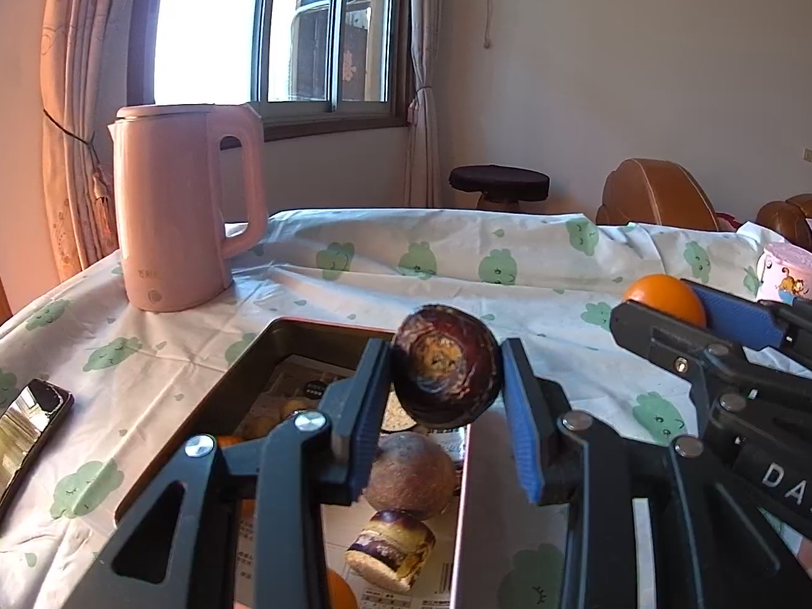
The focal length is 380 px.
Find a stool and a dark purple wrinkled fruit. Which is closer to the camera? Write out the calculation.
Stool: at (505, 186), depth ≈ 205.5 cm
Dark purple wrinkled fruit: at (446, 359), depth ≈ 11.3 cm
Comparison: 11.3 < 205.5
Closer to the camera: dark purple wrinkled fruit
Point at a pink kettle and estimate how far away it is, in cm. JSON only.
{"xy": [168, 149], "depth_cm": 28.7}
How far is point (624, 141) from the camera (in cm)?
222.6
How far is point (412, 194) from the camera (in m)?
2.447
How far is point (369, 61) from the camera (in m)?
2.062
